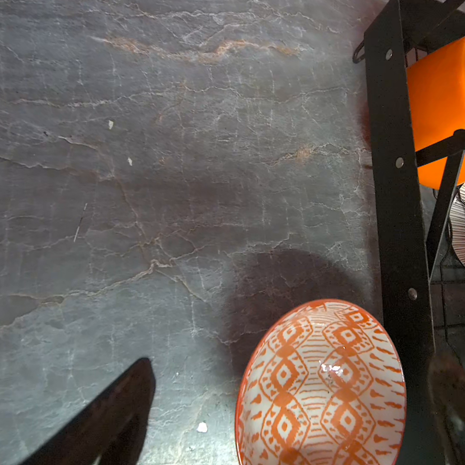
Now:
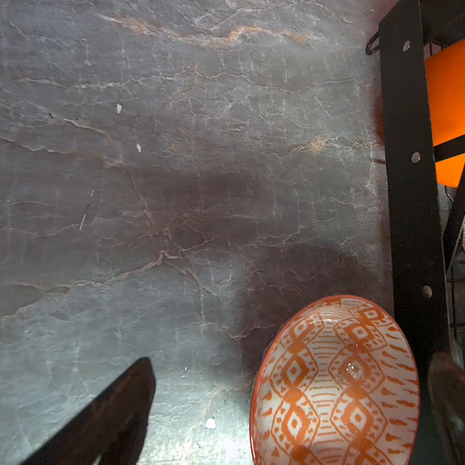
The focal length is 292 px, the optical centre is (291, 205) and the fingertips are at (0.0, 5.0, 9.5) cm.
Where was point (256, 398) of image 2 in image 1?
[241, 402]
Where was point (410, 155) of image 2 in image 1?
[394, 161]
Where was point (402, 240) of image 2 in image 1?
[387, 244]
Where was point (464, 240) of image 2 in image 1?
[454, 242]
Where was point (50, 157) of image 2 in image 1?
[45, 173]
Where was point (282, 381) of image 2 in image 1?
[272, 385]
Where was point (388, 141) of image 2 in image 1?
[374, 147]
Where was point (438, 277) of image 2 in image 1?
[422, 280]
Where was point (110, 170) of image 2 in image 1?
[103, 183]
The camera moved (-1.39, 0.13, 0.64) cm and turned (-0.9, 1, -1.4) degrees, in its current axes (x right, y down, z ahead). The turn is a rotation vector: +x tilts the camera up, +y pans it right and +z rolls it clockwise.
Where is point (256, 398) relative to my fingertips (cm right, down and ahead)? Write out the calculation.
In image 1: (241, 402)
Lens distortion: small
With the camera's turn undone = (241, 402) rotated by (0.9, -1, 1.4) degrees = (232, 395)
Disparity in x = 232 − 256 = -24 px
Pixels from centre = 232 − 291 = -59 px
Depth = (focal length × move right − pixels from centre × move ahead) / disparity = (292 × (-1.39) − (-59) × 0.64) / (-24) = (-405.88 − (-37.76)) / (-24) = -368.12 / (-24) = 15.3 cm
Right of the camera ≈ -1.9 cm
Down from the camera ≈ 9.5 cm
Offset = (right, down, depth) − fingertips = (-1.9, 9.5, 15.3) − (0.0, 5.0, 9.5) = (-1.9, 4.5, 5.8) cm
Between the fingers? no
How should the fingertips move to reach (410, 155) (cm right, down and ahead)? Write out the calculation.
In image 1: (394, 161)
Lens distortion: small
With the camera's turn undone = (394, 161) rotated by (0.9, -1, 1.4) degrees = (390, 159)
Disparity in x = 390 − 410 = -20 px
Pixels from centre = 390 − 291 = 99 px
Depth = (focal length × move right − pixels from centre × move ahead) / disparity = (292 × (-1.39) − 99 × 0.64) / (-20) = (-405.88 − 63.36) / (-20) = -469.24 / (-20) = 23.5 cm
Right of the camera ≈ 9.6 cm
Down from the camera ≈ -3.7 cm
Offset = (right, down, depth) − fingertips = (9.6, -3.7, 23.5) − (0.0, 5.0, 9.5) = (9.6, -8.7, 14.0) cm
Between the fingers? no
